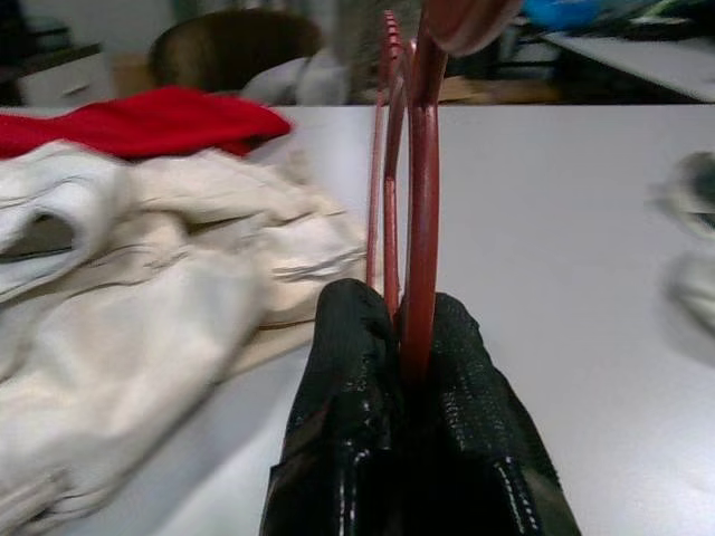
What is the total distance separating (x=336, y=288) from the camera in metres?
0.09

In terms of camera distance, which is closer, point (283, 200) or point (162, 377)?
point (162, 377)

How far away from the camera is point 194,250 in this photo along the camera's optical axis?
0.26 metres

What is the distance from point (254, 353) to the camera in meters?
0.26

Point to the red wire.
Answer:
(420, 225)

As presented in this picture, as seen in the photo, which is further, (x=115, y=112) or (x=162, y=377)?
(x=115, y=112)

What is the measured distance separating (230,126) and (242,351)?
344mm

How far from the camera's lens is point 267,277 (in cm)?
26.1

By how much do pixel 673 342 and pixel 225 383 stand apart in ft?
0.83

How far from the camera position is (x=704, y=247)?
0.34m

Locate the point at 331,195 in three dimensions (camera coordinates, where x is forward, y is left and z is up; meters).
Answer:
(0.422, 0.023, 0.066)

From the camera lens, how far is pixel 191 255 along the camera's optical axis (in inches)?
10.22

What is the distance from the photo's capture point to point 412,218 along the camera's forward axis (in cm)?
6.4

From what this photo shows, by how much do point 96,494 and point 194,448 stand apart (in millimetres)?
41

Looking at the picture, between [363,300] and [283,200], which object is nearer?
[363,300]

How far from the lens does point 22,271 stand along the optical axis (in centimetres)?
22.7

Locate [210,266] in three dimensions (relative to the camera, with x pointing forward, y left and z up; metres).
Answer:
(0.245, 0.079, 0.000)

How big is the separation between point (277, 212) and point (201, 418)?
0.624 ft
